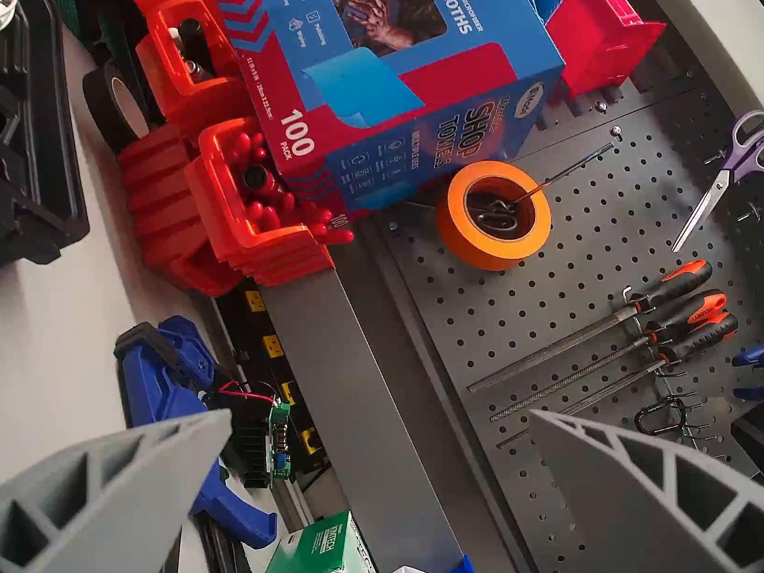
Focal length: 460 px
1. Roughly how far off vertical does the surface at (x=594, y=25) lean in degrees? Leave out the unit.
81
